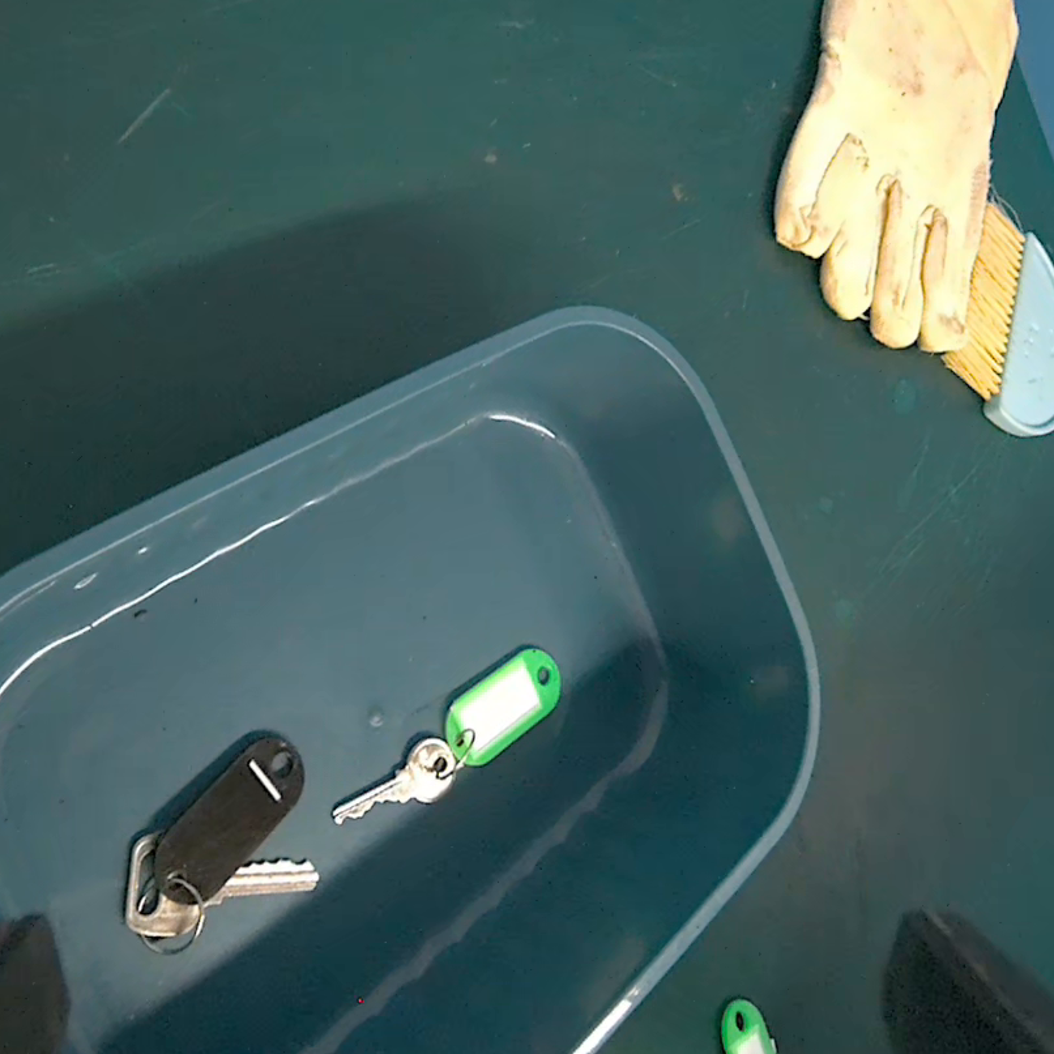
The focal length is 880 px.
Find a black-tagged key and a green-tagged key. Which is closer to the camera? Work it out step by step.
Black-tagged key: at (250, 796), depth ≈ 24.7 cm
Green-tagged key: at (511, 698), depth ≈ 29.3 cm
Compare the depths: 24.7 < 29.3
Closer to the camera: black-tagged key
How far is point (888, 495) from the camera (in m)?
0.414
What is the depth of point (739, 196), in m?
0.397
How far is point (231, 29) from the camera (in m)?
0.289
